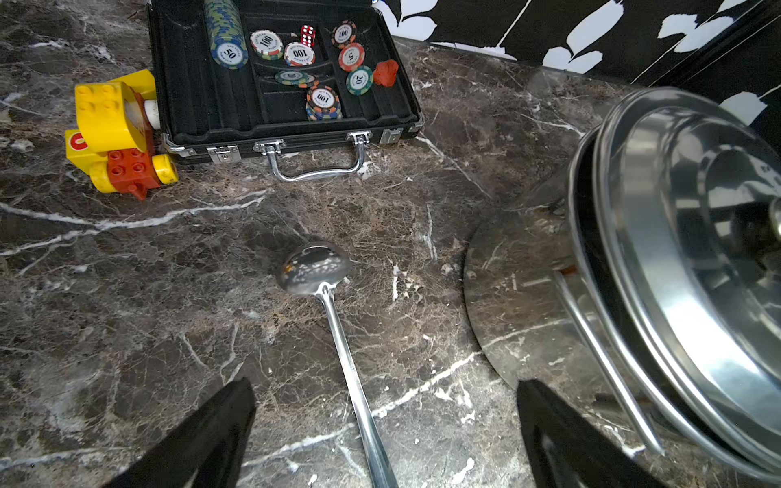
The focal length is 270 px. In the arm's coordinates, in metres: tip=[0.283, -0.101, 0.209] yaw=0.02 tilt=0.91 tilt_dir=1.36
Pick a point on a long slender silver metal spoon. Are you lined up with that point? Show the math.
Long slender silver metal spoon: at (315, 266)
Going straight down, the gripper lands at: (329, 373)
Error right in the picture: about -0.022 m
Error up in the picture: about 0.085 m
Picture right, in the arm's axes = (cos(yaw), sin(yaw)) = (cos(0.02), sin(0.02)) = (1.000, 0.020)
Picture up, in the arm's axes = (-sin(yaw), cos(yaw)) = (-0.020, 1.000)
Move = error right * picture right + error up * picture up = -0.022 * (1.000, 0.020) + 0.085 * (-0.020, 1.000) = (-0.024, 0.085) m
Target = tip + move = (0.283, -0.101) + (-0.024, 0.085) = (0.259, -0.016) m
Length of the move = sqrt((-0.024)^2 + 0.085^2) = 0.088 m
Lined up (within 0.02 m)? 0.088 >= 0.02, so no
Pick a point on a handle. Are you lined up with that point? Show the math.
Handle: at (644, 428)
Going straight down, the gripper lands at: (329, 373)
Error right in the picture: about 0.148 m
Error up in the picture: about -0.022 m
Picture right, in the arm's axes = (cos(yaw), sin(yaw)) = (cos(0.02), sin(0.02)) = (1.000, 0.020)
Picture up, in the arm's axes = (-sin(yaw), cos(yaw)) = (-0.020, 1.000)
Move = error right * picture right + error up * picture up = 0.148 * (1.000, 0.020) + (-0.022) * (-0.020, 1.000) = (0.148, -0.019) m
Target = tip + move = (0.283, -0.101) + (0.148, -0.019) = (0.431, -0.120) m
Length of the move = sqrt(0.148^2 + (-0.019)^2) = 0.149 m
Lined up (within 0.02 m)? 0.149 >= 0.02, so no
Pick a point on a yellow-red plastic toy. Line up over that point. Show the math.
Yellow-red plastic toy: at (110, 148)
Going straight down, the gripper lands at: (329, 373)
Error right in the picture: about -0.203 m
Error up in the picture: about 0.167 m
Picture right, in the arm's axes = (cos(yaw), sin(yaw)) = (cos(0.02), sin(0.02)) = (1.000, 0.020)
Picture up, in the arm's axes = (-sin(yaw), cos(yaw)) = (-0.020, 1.000)
Move = error right * picture right + error up * picture up = -0.203 * (1.000, 0.020) + 0.167 * (-0.020, 1.000) = (-0.206, 0.163) m
Target = tip + move = (0.283, -0.101) + (-0.206, 0.163) = (0.077, 0.062) m
Length of the move = sqrt((-0.206)^2 + 0.163^2) = 0.263 m
Lined up before moving (within 0.02 m)? 0.263 >= 0.02, so no
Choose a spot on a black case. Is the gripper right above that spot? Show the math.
Black case: at (229, 114)
Going straight down, the gripper lands at: (329, 373)
Error right in the picture: about -0.133 m
Error up in the picture: about 0.254 m
Picture right, in the arm's axes = (cos(yaw), sin(yaw)) = (cos(0.02), sin(0.02)) = (1.000, 0.020)
Picture up, in the arm's axes = (-sin(yaw), cos(yaw)) = (-0.020, 1.000)
Move = error right * picture right + error up * picture up = -0.133 * (1.000, 0.020) + 0.254 * (-0.020, 1.000) = (-0.138, 0.251) m
Target = tip + move = (0.283, -0.101) + (-0.138, 0.251) = (0.145, 0.150) m
Length of the move = sqrt((-0.138)^2 + 0.251^2) = 0.286 m
Lined up (within 0.02 m)? 0.286 >= 0.02, so no
